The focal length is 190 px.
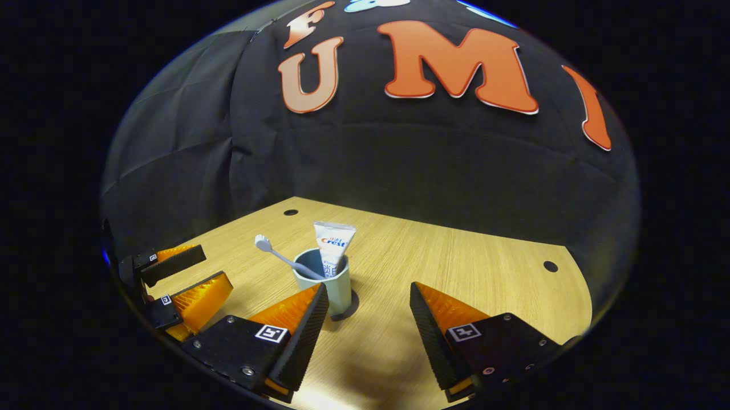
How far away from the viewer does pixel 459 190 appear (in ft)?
1.276

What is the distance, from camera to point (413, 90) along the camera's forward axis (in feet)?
1.026

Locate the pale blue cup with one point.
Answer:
(336, 287)

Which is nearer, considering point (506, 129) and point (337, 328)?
point (337, 328)

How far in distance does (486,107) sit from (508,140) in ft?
0.301

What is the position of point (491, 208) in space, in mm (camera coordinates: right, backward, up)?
(300, -365, 6)

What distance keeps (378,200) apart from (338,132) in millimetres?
249

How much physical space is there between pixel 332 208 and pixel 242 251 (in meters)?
0.324

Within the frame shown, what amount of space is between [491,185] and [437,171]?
0.452ft

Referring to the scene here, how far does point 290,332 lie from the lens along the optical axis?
71mm

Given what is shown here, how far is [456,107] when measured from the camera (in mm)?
294

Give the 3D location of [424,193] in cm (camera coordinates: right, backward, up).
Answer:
(14.5, -43.8, 4.9)

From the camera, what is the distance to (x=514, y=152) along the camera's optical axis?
0.276 m

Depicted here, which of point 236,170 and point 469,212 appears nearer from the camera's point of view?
point 469,212

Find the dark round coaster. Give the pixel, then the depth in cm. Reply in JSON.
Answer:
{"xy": [354, 303], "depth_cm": 22.7}

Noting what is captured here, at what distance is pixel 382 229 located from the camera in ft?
1.467

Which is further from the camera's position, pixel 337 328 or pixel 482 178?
pixel 482 178

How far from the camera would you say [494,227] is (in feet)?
1.240

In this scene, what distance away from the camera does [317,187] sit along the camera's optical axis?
0.594m
